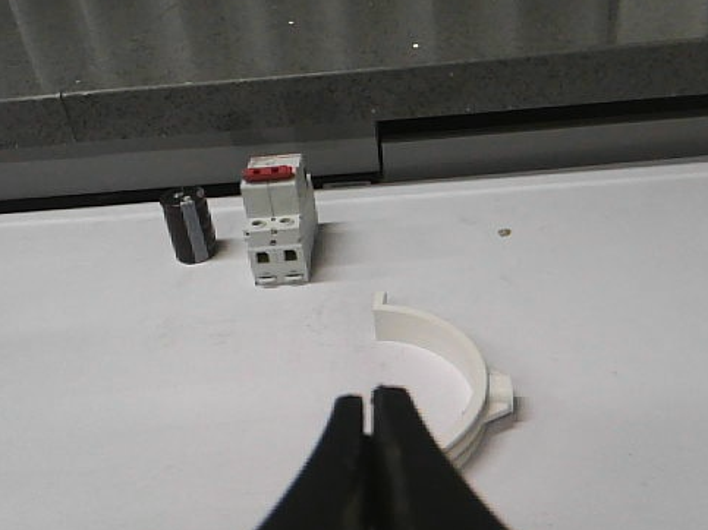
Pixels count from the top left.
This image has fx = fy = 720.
Which is the more distant of pixel <540, 119> and pixel <702, 504>? Use a full sentence.
Seen from the camera, of pixel <540, 119> and pixel <702, 504> the further one is pixel <540, 119>.
What's the camera depth reading for pixel <623, 107>? [cm] A rough figure will do. Use a full sentence.
Looking through the camera, pixel <623, 107> is about 54 cm away.
Depth to pixel <617, 398>, please. [cm] A rough figure will do. Use a full sentence.
Pixel <617, 398> is at a depth of 35 cm.
Determine the distance from pixel <702, 504> to pixel <310, 151>. [cm] A rough figure will do. Use a full sentence.
The estimated distance from pixel <310, 151> to pixel <702, 504> is 37 cm.
